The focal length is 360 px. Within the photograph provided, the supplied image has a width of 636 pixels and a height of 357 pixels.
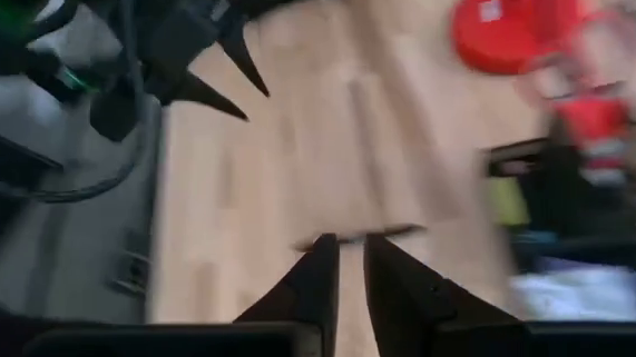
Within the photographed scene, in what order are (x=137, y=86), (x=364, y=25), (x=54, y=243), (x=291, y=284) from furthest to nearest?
(x=54, y=243), (x=364, y=25), (x=137, y=86), (x=291, y=284)

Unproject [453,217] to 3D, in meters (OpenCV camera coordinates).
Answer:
(0.144, 0.041, 0.379)

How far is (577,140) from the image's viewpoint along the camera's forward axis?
29.2 cm

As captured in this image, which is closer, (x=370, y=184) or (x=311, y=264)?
(x=311, y=264)

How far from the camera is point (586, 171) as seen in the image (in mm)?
298

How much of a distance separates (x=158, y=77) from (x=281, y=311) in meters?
0.248

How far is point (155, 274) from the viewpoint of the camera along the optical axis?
49.0 centimetres

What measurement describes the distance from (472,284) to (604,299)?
104mm

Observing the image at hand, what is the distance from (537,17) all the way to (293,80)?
323mm

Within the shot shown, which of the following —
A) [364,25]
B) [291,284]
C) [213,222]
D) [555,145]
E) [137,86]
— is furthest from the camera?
[364,25]

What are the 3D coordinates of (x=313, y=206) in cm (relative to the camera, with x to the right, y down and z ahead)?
(-0.5, 3.4, 44.7)

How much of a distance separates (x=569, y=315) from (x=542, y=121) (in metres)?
0.200

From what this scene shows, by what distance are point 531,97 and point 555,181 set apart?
5.08 inches

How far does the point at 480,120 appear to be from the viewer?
1.362 feet

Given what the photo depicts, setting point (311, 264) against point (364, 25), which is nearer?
point (311, 264)

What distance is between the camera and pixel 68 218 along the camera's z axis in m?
1.597

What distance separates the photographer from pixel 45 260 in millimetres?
1536

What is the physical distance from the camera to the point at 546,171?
0.330 meters

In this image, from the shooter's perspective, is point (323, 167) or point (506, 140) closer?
point (506, 140)

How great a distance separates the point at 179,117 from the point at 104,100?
14.35 inches

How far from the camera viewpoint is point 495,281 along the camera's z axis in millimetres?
340

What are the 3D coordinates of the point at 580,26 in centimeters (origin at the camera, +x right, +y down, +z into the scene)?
(30.2, -17.5, 41.2)

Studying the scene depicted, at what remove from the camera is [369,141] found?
0.457m
